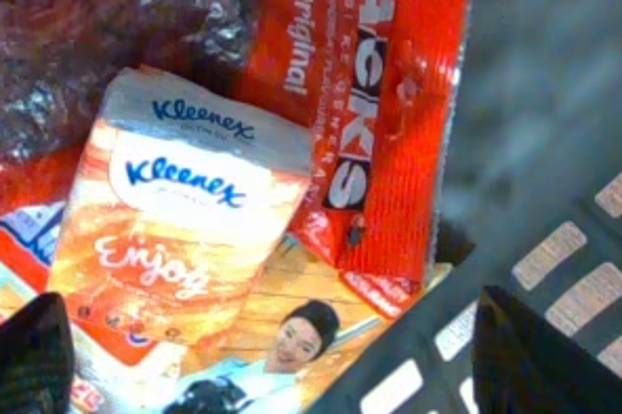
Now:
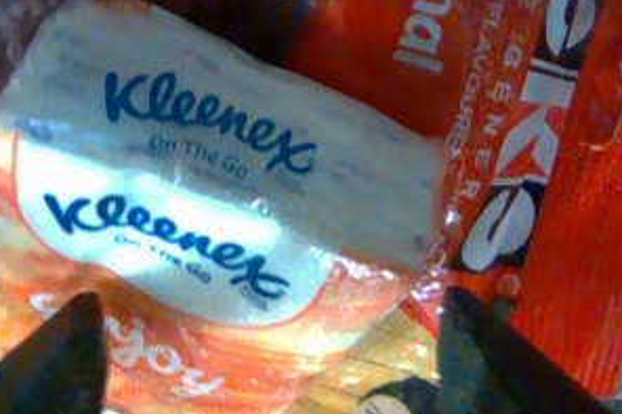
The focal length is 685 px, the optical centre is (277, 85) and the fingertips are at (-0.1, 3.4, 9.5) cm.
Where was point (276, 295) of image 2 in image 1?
[240, 205]
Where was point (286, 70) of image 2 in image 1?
[230, 98]
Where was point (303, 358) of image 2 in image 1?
[258, 247]
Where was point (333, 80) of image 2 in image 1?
[254, 101]
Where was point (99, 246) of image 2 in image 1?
[146, 194]
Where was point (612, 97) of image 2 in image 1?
[396, 109]
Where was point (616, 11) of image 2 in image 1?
[392, 64]
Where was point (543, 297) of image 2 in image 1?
[377, 227]
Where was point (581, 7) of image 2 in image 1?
[373, 62]
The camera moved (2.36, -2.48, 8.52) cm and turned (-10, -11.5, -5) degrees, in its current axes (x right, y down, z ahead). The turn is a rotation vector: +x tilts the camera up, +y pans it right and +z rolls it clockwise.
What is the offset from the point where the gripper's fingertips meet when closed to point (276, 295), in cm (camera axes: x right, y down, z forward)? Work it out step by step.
In image 1: (240, 205)
Lens distortion: small
With the camera's turn undone = (240, 205) rotated by (10, 11.5, 5) degrees = (373, 87)
Parallax in y = 87 - 295 = -208 px
Pixels from centre = 87 - 85 = 2 px
Depth = (focal length * move down - pixels from centre * move ahead) / parallax = (685 * (-2.48) - 2 * 8.52) / (-208) = (-1698.8 - 17.04) / (-208) = -1715.84 / (-208) = 8.2 cm
Right of the camera = (x - centre x) * depth / focal length = (276 - 277) * 8.2 / 685 = 0.0 cm
Down from the camera = (y - centre y) * depth / focal length = (295 - 85) * 8.2 / 685 = 2.5 cm
Offset = (right, down, depth) - fingertips = (0.0, 2.5, 8.2) - (-0.1, 3.4, 9.5) = (0.1, -0.9, -1.3) cm
Would closing now pinch that exact spot? maybe
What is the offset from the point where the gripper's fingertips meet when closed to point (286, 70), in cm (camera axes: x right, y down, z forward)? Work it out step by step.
In image 1: (230, 98)
Lens distortion: small
With the camera's turn undone = (230, 98) rotated by (10, 11.5, 5) degrees = (373, -21)
Parallax in y = -21 - 70 = -91 px
Pixels from centre = -21 - 85 = -106 px
Depth = (focal length * move down - pixels from centre * move ahead) / parallax = (685 * (-2.48) - (-106) * 8.52) / (-91) = (-1698.8 - (-903.12)) / (-91) = -795.68 / (-91) = 8.7 cm
Right of the camera = (x - centre x) * depth / focal length = (286 - 277) * 8.7 / 685 = 0.1 cm
Down from the camera = (y - centre y) * depth / focal length = (70 - 85) * 8.7 / 685 = -0.2 cm
Offset = (right, down, depth) - fingertips = (0.1, -0.2, 8.7) - (-0.1, 3.4, 9.5) = (0.2, -3.6, -0.8) cm
Would closing now pinch that exact spot? no
